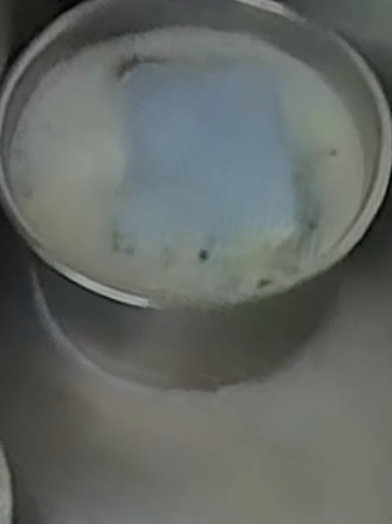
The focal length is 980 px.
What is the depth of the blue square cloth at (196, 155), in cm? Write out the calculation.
Opposite edges: (208, 64), (208, 249)
Actual size ≈ 8.5 cm
Apparent size = 249 - 64 = 185 px
Distance = focal length * actual size / apparent size = 980 * 8.5 / 185 = 45.0 cm
